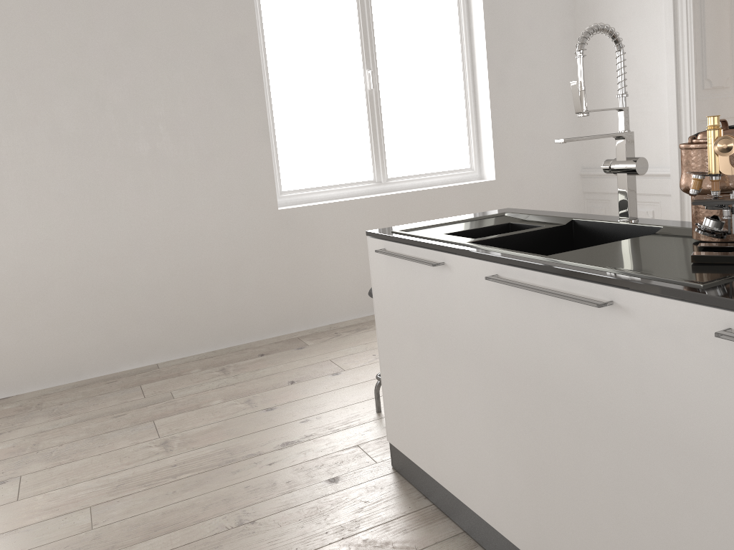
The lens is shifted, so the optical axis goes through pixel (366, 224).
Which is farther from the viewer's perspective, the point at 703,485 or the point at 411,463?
the point at 411,463

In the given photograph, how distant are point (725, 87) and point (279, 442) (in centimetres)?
385

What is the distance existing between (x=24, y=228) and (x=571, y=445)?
125 inches

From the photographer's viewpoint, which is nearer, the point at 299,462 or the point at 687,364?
the point at 687,364

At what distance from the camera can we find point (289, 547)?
193 cm

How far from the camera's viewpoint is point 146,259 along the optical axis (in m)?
3.80

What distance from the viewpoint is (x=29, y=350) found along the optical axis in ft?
11.7

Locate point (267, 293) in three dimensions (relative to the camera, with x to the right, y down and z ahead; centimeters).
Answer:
(-65, 46, 414)

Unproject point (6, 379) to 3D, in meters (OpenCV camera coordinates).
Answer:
(-2.00, 0.86, 3.52)

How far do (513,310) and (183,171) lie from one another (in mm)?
2793

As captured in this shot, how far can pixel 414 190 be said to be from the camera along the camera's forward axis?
4.57 m

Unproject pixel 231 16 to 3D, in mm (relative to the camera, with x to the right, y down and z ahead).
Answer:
(-838, -1282, 3910)

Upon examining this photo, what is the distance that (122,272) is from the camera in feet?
12.3

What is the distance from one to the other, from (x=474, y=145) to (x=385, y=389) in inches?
119

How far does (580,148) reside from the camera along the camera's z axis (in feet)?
17.1

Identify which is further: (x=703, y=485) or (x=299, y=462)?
(x=299, y=462)

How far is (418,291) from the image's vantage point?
6.42ft

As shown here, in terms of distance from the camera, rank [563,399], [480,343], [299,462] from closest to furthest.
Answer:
[563,399] < [480,343] < [299,462]

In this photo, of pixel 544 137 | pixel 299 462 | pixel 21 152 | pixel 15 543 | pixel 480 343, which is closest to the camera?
pixel 480 343

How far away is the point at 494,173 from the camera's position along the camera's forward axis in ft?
15.9

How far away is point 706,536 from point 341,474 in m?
1.43

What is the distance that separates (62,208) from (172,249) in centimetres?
65

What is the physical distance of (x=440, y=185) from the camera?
4799 millimetres
